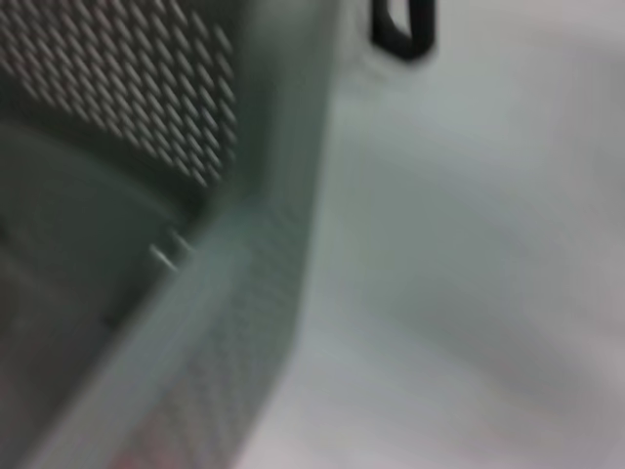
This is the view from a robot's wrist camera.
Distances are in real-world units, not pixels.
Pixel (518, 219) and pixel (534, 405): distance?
10.3 cm.
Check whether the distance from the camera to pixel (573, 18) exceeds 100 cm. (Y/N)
N.
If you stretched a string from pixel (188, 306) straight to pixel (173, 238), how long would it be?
19.5 cm.
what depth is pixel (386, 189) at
33.1 cm.
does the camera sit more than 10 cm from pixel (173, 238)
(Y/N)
Y.
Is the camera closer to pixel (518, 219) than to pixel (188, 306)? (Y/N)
N.
